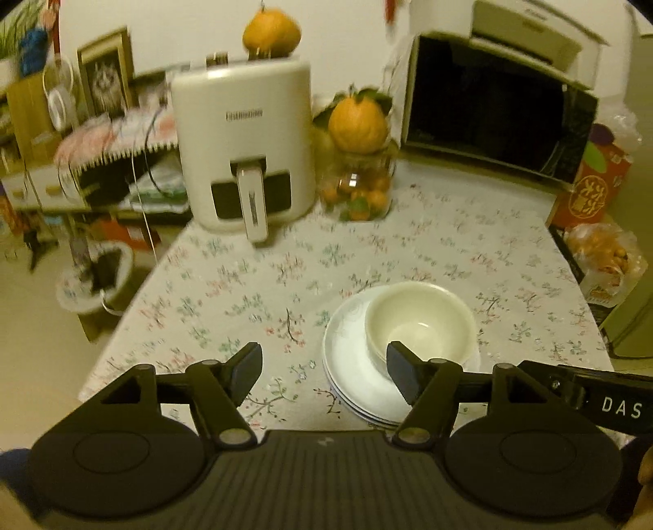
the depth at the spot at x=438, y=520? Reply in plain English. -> Approximately 3.5 cm.
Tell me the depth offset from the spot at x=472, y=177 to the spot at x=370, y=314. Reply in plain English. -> Looks like -32.6 cm.
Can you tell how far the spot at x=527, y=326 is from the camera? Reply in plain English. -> Around 38.0 cm.
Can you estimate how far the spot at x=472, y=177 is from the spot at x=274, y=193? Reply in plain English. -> Around 46.5 cm.
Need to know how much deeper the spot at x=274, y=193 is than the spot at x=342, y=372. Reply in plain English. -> About 17.4 cm further away.
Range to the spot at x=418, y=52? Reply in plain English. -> 42.5 cm or so.
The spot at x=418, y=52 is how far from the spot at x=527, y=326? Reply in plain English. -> My estimate is 50.9 cm.
